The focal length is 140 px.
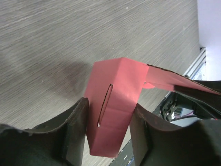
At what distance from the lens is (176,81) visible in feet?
0.442

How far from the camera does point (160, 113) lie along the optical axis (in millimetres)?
436

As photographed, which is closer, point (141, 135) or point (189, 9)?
point (141, 135)

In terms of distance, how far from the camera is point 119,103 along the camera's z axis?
4.19 inches

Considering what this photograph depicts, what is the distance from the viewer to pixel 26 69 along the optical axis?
7.19 inches

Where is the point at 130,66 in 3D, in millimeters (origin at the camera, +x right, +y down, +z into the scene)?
(15, -13, 103)

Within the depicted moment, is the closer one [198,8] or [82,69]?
[82,69]

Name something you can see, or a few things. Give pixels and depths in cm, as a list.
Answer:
- paper box (117, 83): 10.4 cm

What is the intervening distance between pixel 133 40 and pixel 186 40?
29.5cm

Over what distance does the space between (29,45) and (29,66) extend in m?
0.028

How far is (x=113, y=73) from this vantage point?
0.358ft

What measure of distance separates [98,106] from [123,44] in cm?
20.3

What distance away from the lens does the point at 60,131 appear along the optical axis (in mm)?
65

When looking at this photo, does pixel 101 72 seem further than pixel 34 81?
No

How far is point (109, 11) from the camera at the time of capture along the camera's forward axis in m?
0.253

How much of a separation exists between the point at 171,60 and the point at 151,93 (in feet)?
0.453

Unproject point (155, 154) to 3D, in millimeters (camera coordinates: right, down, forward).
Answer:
(22, 34, 65)

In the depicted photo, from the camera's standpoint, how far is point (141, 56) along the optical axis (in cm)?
33.6
